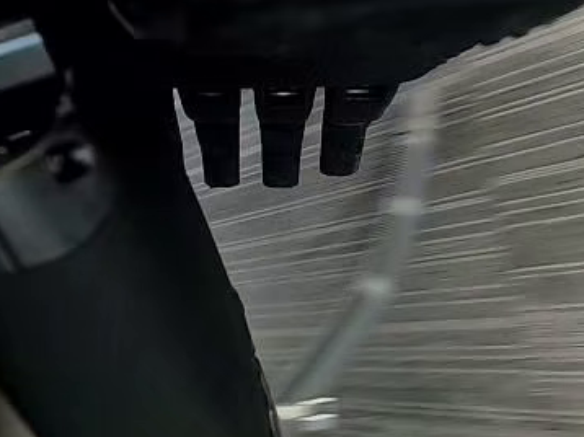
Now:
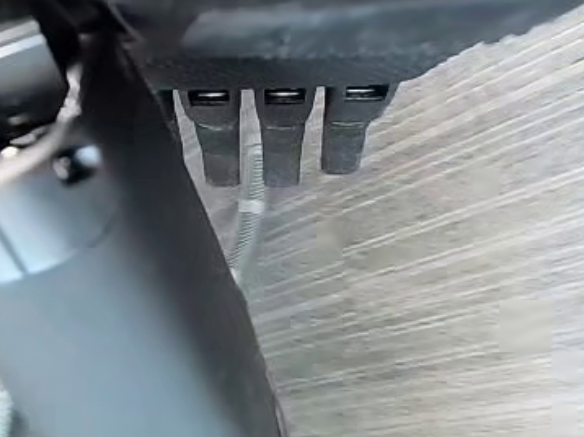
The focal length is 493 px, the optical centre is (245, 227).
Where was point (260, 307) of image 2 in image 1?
[393, 316]
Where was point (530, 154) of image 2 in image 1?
out of view
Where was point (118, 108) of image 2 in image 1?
on the gripper
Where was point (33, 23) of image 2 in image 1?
on the gripper
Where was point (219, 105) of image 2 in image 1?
on the gripper
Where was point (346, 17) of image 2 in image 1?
on the gripper
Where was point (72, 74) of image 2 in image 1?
on the gripper
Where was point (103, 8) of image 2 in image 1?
on the gripper
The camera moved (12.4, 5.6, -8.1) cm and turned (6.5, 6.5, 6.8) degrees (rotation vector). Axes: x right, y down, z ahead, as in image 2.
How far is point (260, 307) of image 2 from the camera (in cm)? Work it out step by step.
In image 1: (393, 316)
Lens distortion: small
Corrected for the turn = (393, 316) rotated by (-6.5, -6.5, -6.8) degrees = (349, 357)
Parallax in x = 349 - 260 = 89 px
Pixels from centre = 349 - 245 = 104 px
Depth = (focal length * move right - pixels from centre * move ahead) / parallax = (493 * 12.4 - 104 * (-8.1)) / 89 = (6113.2 - (-842.4)) / 89 = 6955.6 / 89 = 78.2 cm
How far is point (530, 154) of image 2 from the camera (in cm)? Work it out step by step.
In image 1: out of view, so can't triangulate
Depth ≈ 58.3 cm
